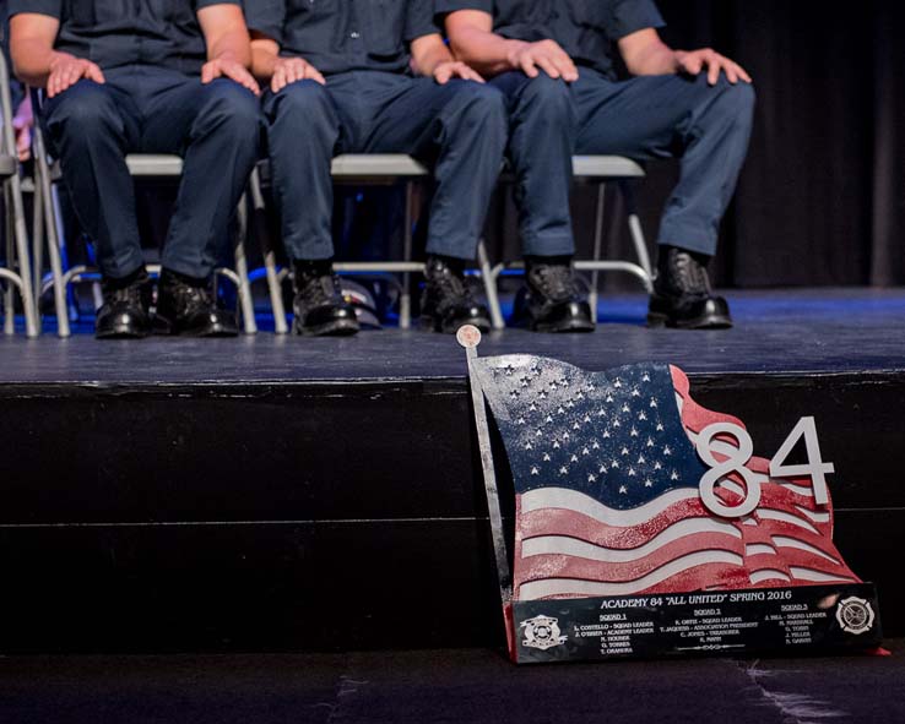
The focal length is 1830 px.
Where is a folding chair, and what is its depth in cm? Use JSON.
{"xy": [367, 178], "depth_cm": 441.9}
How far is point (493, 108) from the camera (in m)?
4.23
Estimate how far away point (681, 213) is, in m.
4.32
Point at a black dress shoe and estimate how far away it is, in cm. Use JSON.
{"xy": [190, 309], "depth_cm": 420.6}
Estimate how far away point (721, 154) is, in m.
4.36
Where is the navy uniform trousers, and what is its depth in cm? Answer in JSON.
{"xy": [632, 136], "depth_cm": 451.3}
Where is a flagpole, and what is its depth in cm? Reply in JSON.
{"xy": [486, 462], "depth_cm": 296.0}
